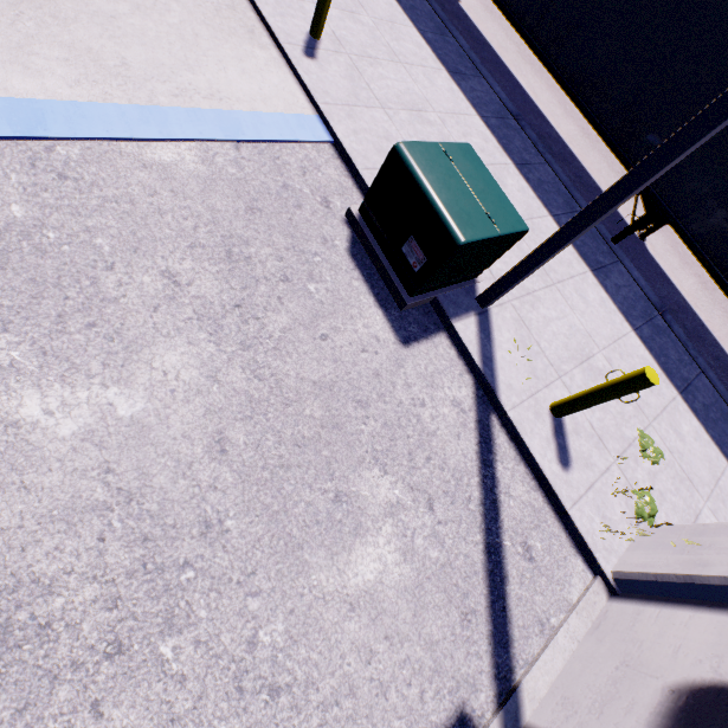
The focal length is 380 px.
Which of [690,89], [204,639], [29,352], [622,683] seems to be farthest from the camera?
[690,89]

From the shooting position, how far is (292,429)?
3.47m

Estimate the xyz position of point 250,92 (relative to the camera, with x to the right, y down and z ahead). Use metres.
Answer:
(-1.53, -3.65, 5.05)

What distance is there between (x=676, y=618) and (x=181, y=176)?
6483mm

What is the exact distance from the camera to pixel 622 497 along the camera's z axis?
15.5ft

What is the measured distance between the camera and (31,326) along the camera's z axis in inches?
115

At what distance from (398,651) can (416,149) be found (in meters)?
4.79

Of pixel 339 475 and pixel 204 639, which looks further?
pixel 339 475

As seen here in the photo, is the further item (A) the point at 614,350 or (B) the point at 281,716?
(A) the point at 614,350

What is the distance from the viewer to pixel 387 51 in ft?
22.9

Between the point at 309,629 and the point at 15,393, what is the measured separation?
278 cm

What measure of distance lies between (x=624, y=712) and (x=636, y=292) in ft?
21.8

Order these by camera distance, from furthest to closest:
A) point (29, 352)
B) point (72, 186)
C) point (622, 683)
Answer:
point (72, 186)
point (622, 683)
point (29, 352)

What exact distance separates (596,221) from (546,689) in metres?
4.38

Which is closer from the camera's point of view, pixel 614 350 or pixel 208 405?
pixel 208 405

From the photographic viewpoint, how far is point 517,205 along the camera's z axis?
21.9 feet

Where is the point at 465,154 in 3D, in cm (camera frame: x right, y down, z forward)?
(122, -251, 454)

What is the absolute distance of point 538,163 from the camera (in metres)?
7.73

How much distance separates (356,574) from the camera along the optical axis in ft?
10.5

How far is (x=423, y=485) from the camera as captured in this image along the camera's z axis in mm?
3800

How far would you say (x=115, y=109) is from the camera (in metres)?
4.02

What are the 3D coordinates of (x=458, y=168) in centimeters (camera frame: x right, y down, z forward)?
(108, -223, 432)

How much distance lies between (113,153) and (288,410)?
3.21 m
